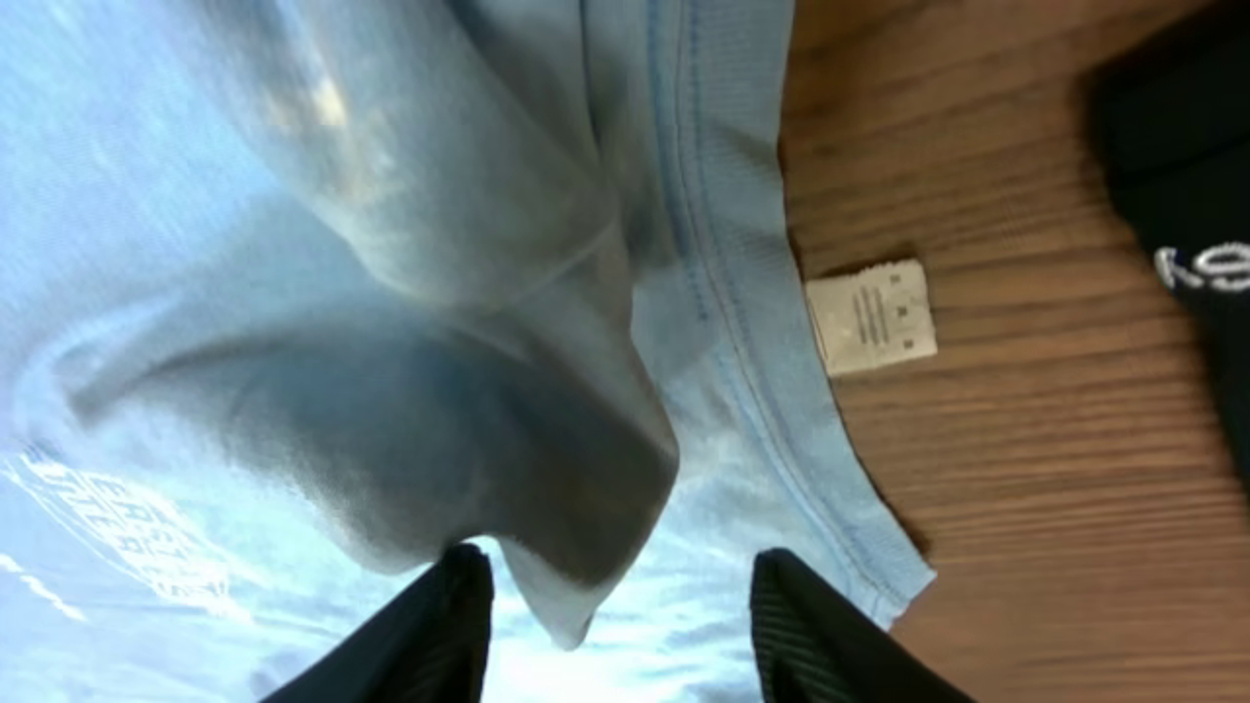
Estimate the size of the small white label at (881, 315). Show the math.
Real span ≈ 2.4 cm
Endpoints: (815, 330), (928, 305)
Span in the image = √((928 − 815)² + (330 − 305)²) = 116 px
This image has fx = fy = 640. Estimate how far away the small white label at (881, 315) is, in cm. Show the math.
Depth = focal length × real span ÷ span in the image = 640 × 2.4 ÷ 116 = 13.2 cm
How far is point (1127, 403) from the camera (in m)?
0.145
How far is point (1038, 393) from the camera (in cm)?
14.6
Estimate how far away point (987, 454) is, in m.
0.160
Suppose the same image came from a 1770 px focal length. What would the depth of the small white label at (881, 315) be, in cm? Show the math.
Depth = focal length × real span ÷ span in the image = 1770 × 2.4 ÷ 116 = 36.6 cm
